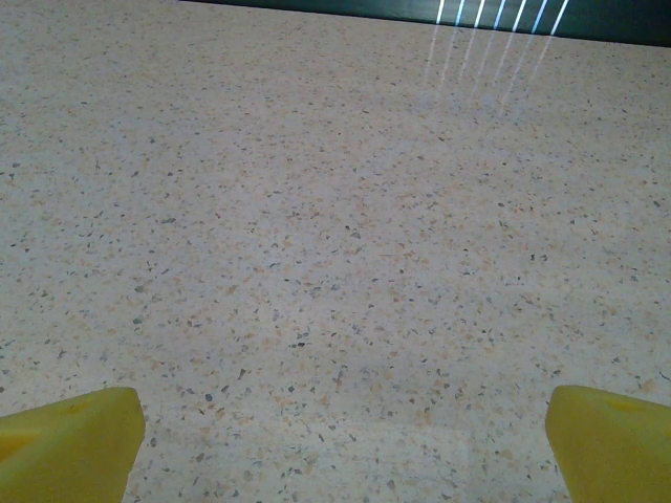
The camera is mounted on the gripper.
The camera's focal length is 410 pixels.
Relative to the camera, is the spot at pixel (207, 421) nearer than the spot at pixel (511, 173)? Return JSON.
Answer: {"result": true}
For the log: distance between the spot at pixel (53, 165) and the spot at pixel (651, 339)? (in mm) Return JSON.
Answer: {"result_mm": 336}
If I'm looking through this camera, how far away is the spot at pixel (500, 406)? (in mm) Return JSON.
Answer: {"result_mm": 167}
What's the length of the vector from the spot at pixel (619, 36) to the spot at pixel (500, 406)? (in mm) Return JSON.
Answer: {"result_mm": 407}
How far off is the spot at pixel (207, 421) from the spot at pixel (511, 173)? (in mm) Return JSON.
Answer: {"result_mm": 223}
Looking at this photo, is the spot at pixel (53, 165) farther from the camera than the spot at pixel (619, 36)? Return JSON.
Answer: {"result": false}
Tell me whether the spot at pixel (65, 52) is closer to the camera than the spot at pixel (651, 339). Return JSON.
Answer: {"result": false}
